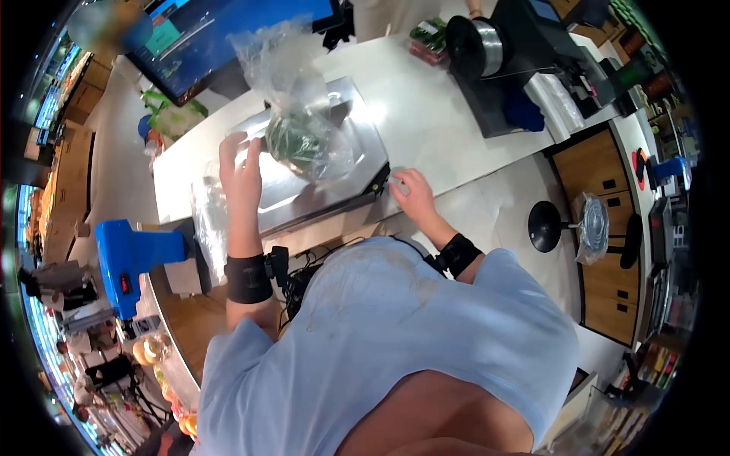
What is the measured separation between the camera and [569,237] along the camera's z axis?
120.2 cm

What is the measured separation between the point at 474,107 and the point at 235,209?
684 millimetres

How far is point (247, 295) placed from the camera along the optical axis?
0.337 metres

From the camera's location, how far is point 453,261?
1.452 feet

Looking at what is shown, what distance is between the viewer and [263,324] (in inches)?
14.25

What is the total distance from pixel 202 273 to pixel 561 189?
230.7 cm

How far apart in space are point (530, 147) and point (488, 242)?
2.990 ft

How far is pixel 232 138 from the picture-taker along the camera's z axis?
317mm

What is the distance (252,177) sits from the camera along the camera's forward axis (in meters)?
0.311

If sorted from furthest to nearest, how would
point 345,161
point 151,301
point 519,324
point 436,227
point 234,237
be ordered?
point 151,301 → point 436,227 → point 345,161 → point 234,237 → point 519,324

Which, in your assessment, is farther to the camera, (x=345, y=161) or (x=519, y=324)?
(x=345, y=161)

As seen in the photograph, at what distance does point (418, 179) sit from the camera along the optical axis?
18.81 inches

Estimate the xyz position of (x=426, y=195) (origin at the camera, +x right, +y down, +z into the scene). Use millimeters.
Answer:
(157, -59, 474)

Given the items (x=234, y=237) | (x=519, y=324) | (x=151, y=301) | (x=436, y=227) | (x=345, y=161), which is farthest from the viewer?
(x=151, y=301)

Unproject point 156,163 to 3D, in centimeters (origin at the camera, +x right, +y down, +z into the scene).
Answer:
(-83.9, -26.0, 72.5)

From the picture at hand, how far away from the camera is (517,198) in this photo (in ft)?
4.290

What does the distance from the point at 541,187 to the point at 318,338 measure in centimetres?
180.7

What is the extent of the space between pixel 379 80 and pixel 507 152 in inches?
19.04

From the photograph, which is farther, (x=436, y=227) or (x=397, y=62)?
(x=397, y=62)

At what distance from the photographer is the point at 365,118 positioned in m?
0.700

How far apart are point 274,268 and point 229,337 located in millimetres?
139

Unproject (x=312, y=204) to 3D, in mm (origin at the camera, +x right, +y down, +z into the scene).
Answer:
(-81, -41, 488)
